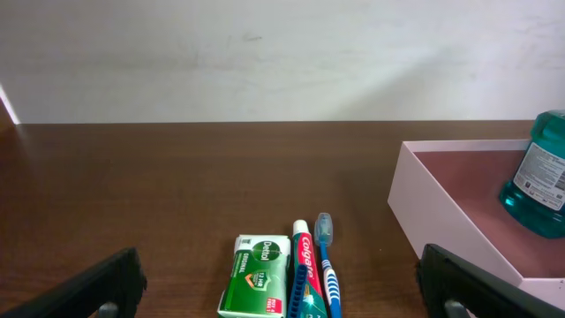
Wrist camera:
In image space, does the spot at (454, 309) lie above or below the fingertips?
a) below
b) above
a) below
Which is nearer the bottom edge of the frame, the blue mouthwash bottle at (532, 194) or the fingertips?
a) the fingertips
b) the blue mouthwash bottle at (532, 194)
a) the fingertips
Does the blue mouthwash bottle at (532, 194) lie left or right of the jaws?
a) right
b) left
a) right
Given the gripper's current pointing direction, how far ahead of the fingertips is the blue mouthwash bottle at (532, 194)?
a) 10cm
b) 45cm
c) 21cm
c) 21cm
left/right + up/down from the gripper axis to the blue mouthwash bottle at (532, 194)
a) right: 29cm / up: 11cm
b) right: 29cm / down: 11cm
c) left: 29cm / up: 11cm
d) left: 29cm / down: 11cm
b) right: 29cm / down: 11cm
